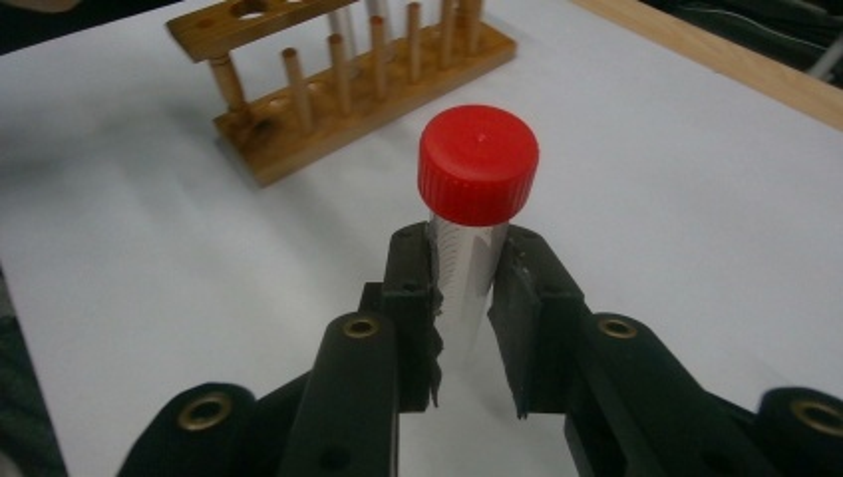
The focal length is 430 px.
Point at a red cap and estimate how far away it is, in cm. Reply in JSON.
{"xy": [478, 148], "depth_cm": 7.4}
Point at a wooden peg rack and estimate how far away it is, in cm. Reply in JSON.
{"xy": [285, 128], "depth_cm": 29.4}
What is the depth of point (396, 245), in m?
0.096
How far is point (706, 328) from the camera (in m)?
0.227
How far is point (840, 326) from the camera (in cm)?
22.8
